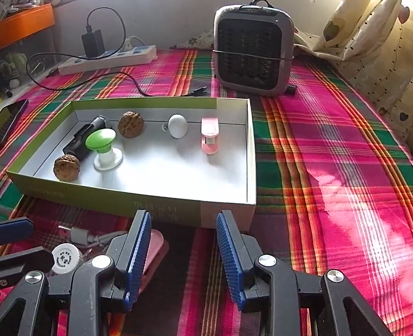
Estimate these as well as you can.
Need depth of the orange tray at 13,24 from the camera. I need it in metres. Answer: 0.353 m
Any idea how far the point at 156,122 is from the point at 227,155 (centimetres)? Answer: 10.6 cm
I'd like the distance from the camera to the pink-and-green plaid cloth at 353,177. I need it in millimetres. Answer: 212 mm
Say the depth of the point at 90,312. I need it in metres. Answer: 0.052 m
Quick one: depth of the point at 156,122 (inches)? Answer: 11.1 in
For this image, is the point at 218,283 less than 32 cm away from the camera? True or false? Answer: true
